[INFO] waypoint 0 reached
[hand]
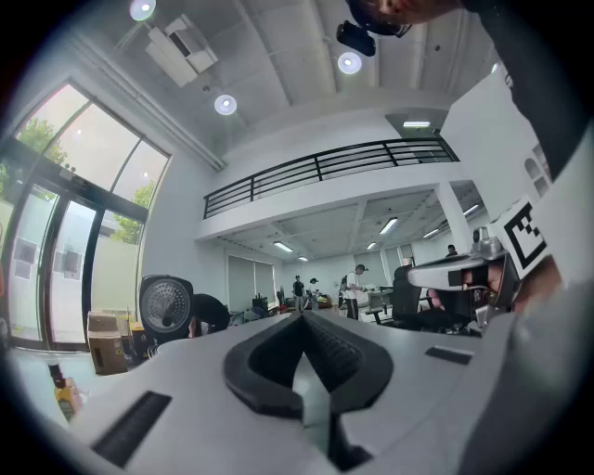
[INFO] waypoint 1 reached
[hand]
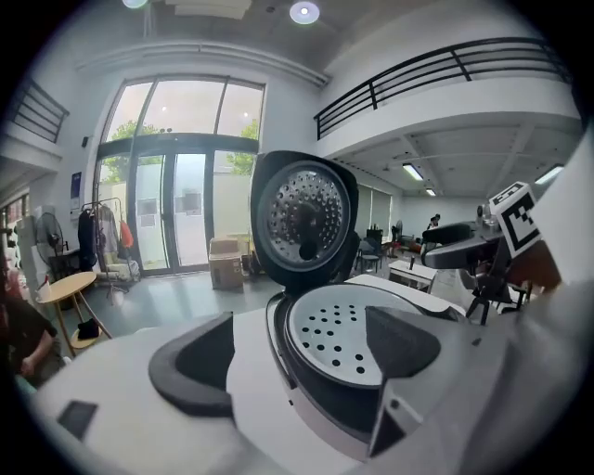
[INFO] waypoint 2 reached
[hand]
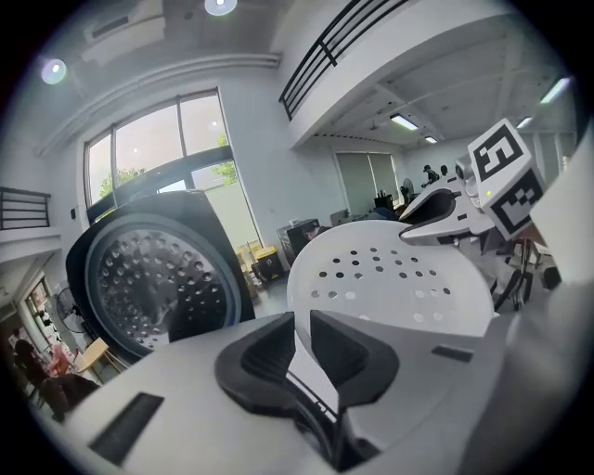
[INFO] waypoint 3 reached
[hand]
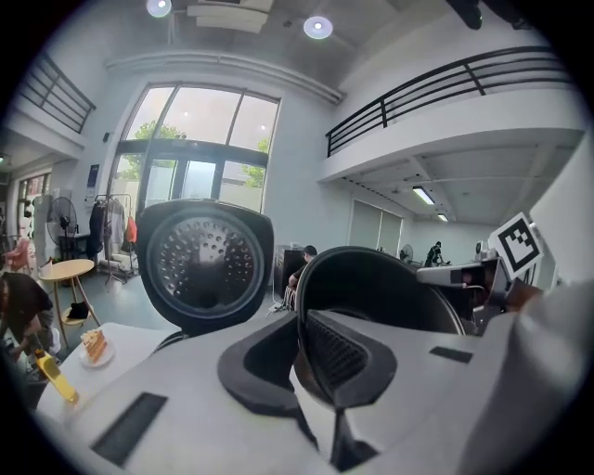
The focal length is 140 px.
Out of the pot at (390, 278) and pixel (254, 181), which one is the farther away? Pixel (254, 181)
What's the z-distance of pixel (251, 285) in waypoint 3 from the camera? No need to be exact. 0.3 m
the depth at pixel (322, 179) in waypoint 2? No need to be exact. 3.0 m
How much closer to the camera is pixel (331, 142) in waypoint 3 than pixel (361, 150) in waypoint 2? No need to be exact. 0.6 m
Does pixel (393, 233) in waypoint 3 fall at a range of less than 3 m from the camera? No
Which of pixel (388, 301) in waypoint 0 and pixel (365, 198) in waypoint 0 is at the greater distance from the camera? Pixel (388, 301) in waypoint 0
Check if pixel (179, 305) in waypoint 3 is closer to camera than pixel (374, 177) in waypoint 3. Yes
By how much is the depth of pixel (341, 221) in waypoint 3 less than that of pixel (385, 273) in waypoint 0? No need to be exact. 2.6 m
